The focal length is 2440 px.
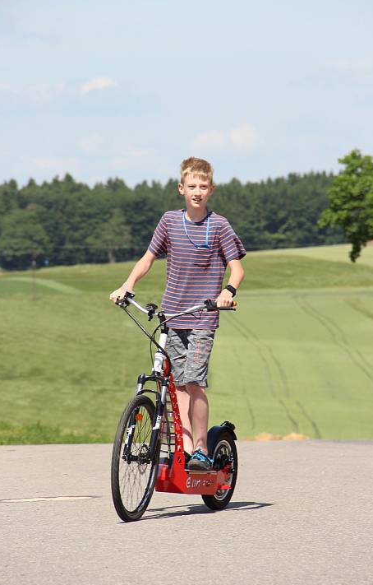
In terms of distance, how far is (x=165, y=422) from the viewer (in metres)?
15.0

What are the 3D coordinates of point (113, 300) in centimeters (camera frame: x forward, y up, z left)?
(1476, -5, 44)

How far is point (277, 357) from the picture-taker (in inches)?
2877

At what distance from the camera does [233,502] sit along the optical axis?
54.5 feet

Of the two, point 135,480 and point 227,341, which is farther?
point 227,341

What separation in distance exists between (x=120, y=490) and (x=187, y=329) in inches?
70.7

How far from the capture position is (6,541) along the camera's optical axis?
13.0 meters

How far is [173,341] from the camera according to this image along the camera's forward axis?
15.5 meters

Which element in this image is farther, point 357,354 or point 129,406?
point 357,354

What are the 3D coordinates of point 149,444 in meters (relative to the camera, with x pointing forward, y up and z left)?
(14.49, -0.90, 0.22)

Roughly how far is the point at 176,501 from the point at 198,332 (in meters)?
1.82

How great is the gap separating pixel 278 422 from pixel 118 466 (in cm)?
3589

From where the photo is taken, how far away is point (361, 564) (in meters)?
11.9

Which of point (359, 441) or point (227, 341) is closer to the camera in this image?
point (359, 441)

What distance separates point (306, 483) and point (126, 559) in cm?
641

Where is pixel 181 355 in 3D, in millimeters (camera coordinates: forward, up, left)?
(15423, -400, 34)

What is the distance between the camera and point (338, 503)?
16100mm

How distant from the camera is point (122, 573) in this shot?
11.5 meters

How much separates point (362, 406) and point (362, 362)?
59.9ft

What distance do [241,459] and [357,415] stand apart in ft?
96.4

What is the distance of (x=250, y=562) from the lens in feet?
39.5

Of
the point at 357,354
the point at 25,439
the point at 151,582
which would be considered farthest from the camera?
the point at 357,354

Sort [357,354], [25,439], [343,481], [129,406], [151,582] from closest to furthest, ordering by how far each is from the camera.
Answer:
[151,582], [129,406], [343,481], [25,439], [357,354]
